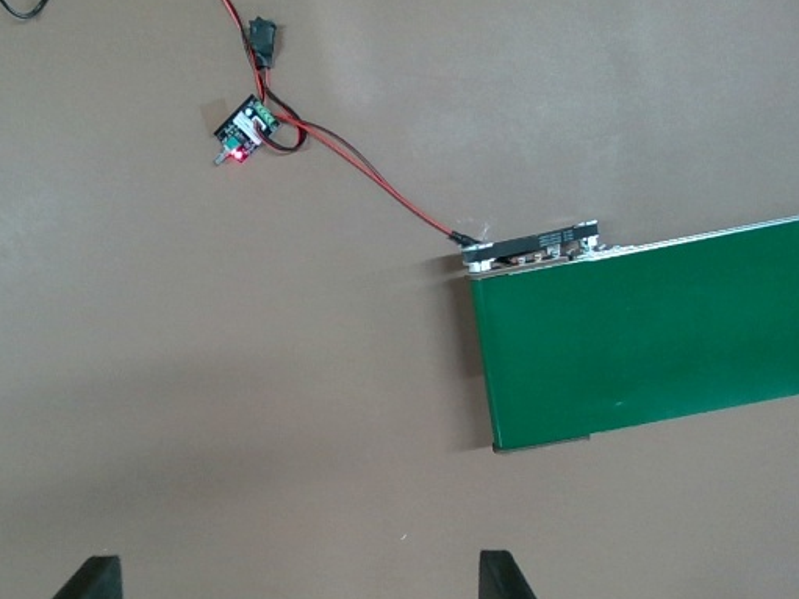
end-effector offset to the small circuit board at x=252, y=121	left by 6.9 centimetres, up by 21.9 centimetres, forward by 38.4 centimetres
